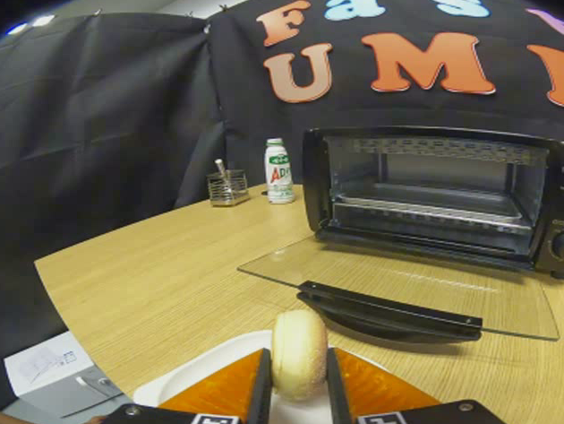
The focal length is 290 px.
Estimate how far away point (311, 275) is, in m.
0.362
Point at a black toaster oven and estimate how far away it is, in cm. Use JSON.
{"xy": [453, 195], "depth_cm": 39.2}
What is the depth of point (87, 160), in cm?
89.7
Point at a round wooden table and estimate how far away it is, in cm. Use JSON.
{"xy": [166, 276], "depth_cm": 40.9}
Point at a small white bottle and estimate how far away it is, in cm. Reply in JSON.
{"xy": [279, 171], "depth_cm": 73.1}
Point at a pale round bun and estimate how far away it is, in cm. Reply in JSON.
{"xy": [299, 354], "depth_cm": 12.9}
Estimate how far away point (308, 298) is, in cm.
25.5
